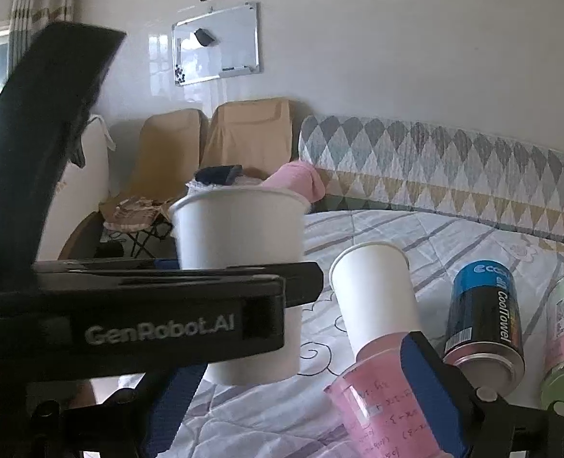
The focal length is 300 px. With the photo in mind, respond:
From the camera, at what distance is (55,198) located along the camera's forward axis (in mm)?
1151

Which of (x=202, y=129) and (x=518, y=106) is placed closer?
(x=518, y=106)

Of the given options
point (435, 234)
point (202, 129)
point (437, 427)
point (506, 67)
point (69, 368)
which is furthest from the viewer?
point (202, 129)

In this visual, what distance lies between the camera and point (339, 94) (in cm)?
137.8

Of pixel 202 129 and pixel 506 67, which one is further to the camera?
pixel 202 129

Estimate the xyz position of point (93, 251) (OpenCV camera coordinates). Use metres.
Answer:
(-1.119, 0.104, 1.508)

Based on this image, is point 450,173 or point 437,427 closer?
point 437,427

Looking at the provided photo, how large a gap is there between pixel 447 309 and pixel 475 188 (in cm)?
114.8

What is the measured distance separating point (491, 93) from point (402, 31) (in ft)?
1.723

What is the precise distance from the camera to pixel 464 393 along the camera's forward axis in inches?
2.51

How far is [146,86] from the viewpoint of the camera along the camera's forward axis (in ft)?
5.724

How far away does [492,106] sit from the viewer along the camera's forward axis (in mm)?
1103

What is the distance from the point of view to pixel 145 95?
177.6 centimetres

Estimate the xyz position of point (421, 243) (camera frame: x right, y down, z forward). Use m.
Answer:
(0.185, 0.016, 0.366)

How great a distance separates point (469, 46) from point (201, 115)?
1.533 meters

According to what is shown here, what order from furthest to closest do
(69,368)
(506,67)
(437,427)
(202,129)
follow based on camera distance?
1. (202,129)
2. (506,67)
3. (437,427)
4. (69,368)

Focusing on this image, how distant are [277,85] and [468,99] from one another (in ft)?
3.199

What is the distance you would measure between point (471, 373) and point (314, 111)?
1.490m

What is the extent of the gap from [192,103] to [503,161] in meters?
1.735

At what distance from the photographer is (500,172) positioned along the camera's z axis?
1.064 m

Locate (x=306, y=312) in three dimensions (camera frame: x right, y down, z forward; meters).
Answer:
(0.022, 0.077, 0.267)

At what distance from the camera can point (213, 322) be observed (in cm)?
6.4

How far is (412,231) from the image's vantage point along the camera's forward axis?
1.304 ft
